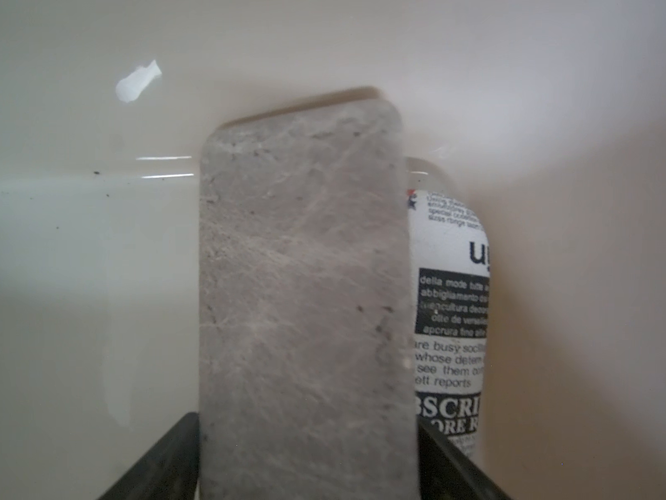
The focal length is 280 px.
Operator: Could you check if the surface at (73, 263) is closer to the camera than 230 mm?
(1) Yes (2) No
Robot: (1)
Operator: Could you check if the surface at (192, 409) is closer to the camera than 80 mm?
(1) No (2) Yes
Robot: (1)
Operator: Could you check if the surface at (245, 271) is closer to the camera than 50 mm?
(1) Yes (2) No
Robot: (2)
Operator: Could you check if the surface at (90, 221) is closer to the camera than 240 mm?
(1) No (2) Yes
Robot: (2)
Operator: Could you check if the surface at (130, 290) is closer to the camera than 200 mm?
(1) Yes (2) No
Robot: (1)
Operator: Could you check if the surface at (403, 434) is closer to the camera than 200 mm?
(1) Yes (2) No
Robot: (1)
